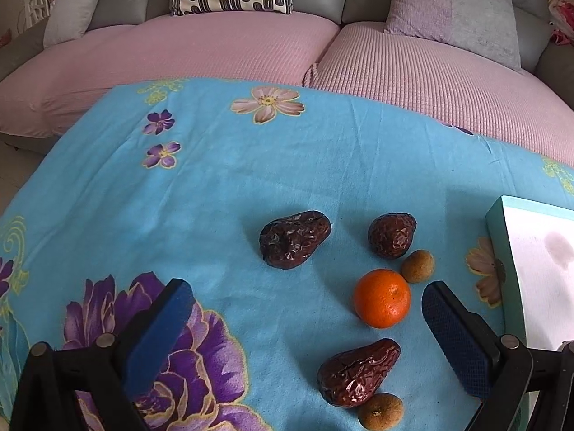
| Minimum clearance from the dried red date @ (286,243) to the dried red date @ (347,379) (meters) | 0.064 |
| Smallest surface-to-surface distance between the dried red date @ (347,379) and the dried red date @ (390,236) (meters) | 0.061 |
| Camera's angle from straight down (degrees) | 35 |
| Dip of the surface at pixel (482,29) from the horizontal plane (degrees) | 59 |
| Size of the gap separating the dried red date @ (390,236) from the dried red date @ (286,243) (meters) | 0.028 |
